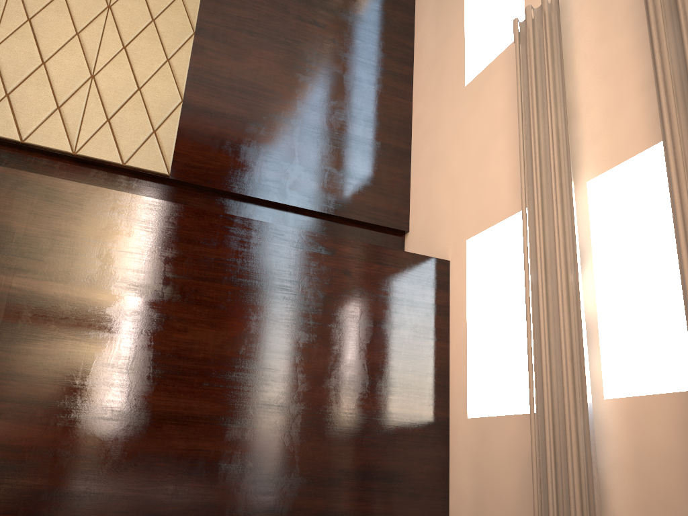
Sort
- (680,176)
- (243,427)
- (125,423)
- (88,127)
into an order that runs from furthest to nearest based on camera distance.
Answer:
(88,127), (243,427), (125,423), (680,176)

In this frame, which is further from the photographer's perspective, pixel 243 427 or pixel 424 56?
pixel 424 56

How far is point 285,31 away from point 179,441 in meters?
3.27

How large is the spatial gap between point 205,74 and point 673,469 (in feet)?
12.4

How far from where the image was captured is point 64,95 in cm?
390

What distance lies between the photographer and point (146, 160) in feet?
13.1

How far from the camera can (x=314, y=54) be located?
190 inches

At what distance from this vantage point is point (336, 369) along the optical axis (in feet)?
11.5

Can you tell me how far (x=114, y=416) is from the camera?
2973mm

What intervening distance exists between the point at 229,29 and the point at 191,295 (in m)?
2.35

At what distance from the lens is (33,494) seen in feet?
9.02

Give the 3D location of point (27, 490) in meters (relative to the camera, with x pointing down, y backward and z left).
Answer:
(1.07, -2.74, 1.46)

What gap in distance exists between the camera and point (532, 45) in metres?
3.44

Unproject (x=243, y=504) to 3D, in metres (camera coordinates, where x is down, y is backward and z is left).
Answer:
(1.28, -3.10, 0.52)

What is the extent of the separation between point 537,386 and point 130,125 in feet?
9.96

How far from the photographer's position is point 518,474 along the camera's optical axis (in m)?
3.04

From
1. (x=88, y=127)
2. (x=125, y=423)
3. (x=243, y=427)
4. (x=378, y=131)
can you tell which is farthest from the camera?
(x=378, y=131)

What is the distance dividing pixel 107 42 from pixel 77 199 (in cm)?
151

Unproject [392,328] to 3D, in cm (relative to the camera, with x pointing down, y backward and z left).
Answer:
(44, -373, -31)

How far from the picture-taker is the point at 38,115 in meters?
3.80

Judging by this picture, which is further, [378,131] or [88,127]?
[378,131]

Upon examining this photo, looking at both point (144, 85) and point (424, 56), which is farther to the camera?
point (424, 56)

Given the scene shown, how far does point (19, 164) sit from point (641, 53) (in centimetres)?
360
